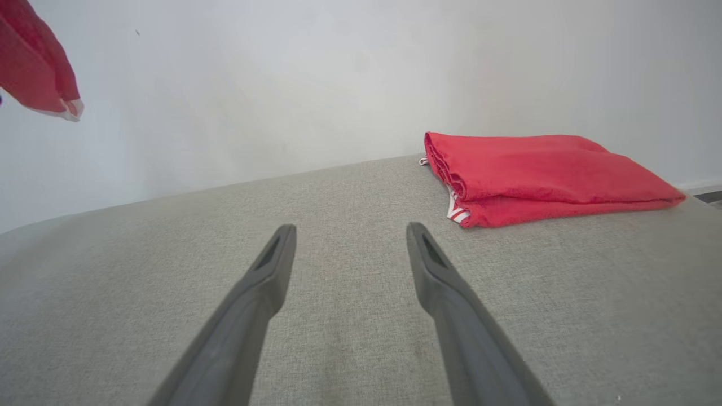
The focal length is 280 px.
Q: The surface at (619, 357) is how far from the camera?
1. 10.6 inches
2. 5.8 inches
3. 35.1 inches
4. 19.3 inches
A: 2
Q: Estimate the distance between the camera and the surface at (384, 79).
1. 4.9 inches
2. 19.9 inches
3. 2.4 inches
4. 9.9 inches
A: 2
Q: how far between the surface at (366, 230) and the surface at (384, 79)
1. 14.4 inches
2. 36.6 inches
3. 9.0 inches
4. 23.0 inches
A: 1
